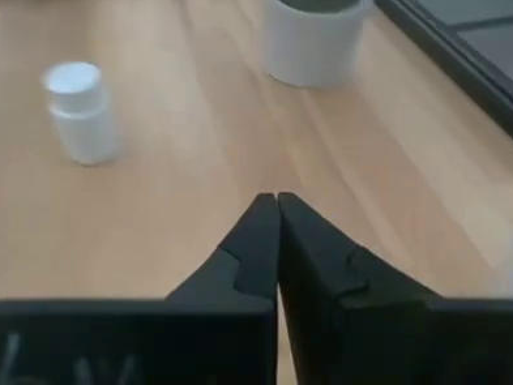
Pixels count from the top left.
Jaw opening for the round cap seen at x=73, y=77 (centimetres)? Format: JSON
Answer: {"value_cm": 3.5}
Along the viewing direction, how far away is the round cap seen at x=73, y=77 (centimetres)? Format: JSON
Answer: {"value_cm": 28.6}
